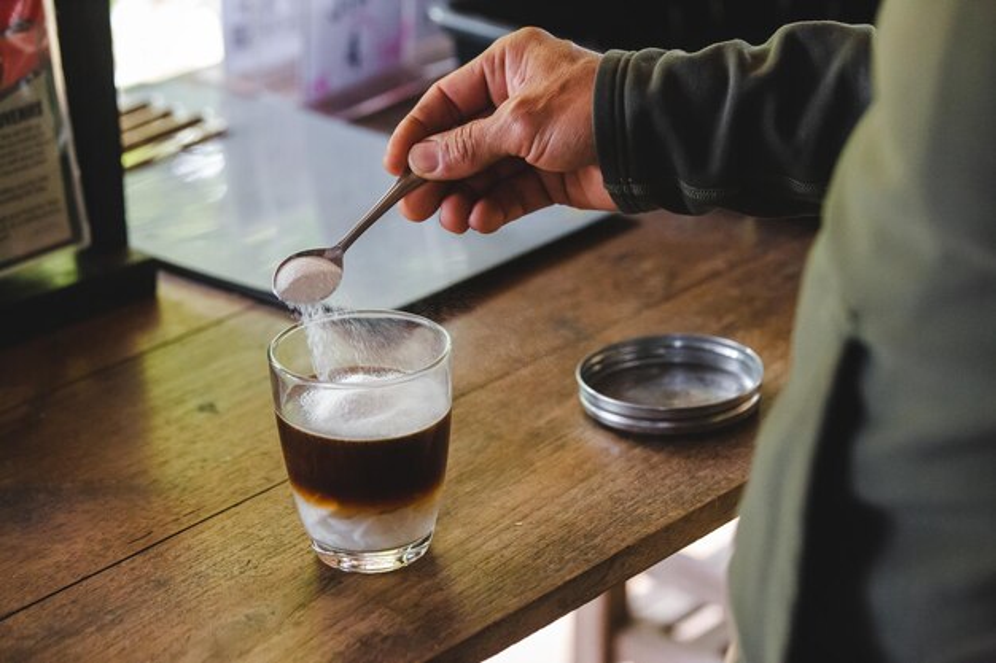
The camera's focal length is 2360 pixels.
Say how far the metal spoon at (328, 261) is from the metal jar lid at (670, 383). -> Approx. 18.8 cm
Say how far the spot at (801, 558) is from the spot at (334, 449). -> Approx. 21.8 cm
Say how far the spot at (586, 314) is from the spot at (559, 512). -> Approx. 21.6 cm
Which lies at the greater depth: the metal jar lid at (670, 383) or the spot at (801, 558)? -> The metal jar lid at (670, 383)
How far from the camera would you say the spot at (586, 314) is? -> Approx. 126.9 cm
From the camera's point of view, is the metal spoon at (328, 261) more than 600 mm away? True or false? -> True
